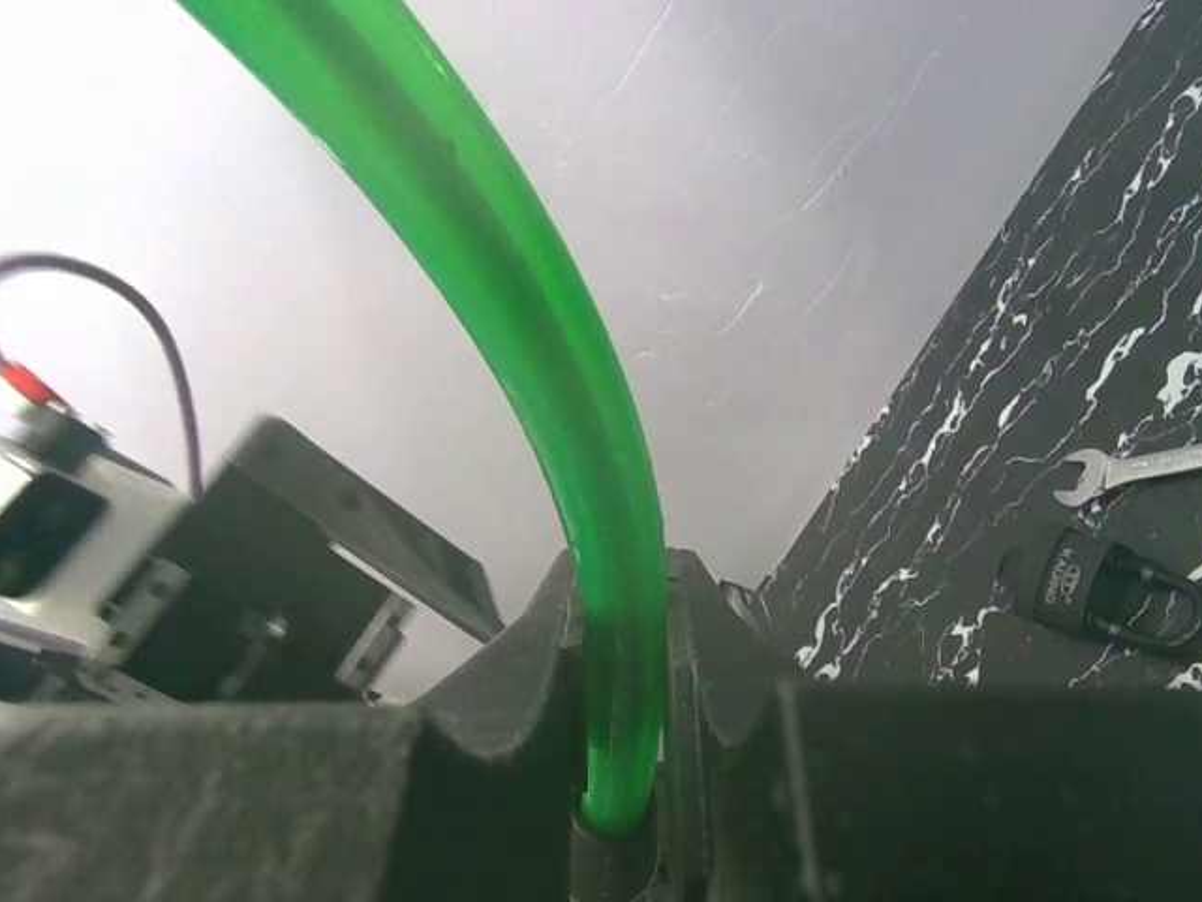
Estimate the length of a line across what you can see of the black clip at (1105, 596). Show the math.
Real span ~ 5.0 cm
Endpoints: (1092, 637), (1122, 548)
Apparent span = sqrt((1122 - 1092)**2 + (637 - 548)**2) = 94 px
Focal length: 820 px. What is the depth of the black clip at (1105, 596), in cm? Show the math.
Depth = focal length * real span / apparent span = 820 * 5.0 / 94 = 43.6 cm
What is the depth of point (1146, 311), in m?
0.49
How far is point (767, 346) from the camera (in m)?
0.76
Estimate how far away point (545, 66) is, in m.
0.63
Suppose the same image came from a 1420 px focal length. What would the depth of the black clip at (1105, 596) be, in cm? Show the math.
Depth = focal length * real span / apparent span = 1420 * 5.0 / 94 = 75.5 cm
